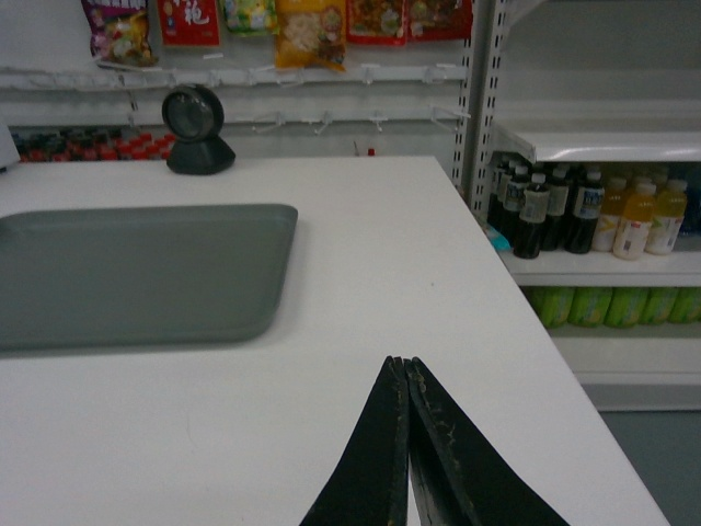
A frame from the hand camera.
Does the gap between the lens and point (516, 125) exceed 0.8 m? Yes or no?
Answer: yes
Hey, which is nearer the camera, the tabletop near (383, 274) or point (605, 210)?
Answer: The tabletop near (383, 274) is nearer the lens.
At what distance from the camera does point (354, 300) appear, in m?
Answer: Roughly 0.382 m.
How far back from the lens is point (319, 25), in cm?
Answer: Looks like 106.9 cm.
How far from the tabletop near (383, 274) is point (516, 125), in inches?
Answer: Roughly 35.4 in in a straight line.
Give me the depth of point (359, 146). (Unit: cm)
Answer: It's about 126.4 cm away.
